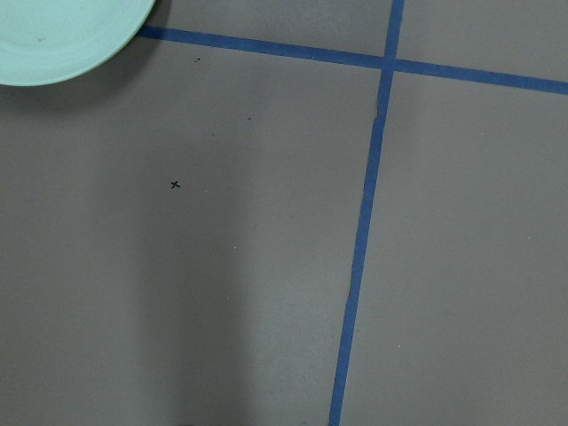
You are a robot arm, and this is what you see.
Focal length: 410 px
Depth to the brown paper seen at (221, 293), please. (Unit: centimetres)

36.1 centimetres

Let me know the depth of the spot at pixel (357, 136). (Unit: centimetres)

35.0 centimetres

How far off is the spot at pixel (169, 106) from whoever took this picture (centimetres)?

34.8 centimetres

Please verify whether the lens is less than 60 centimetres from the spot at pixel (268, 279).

yes

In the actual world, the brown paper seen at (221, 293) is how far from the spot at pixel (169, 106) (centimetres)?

16.8 centimetres

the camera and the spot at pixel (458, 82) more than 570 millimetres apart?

no

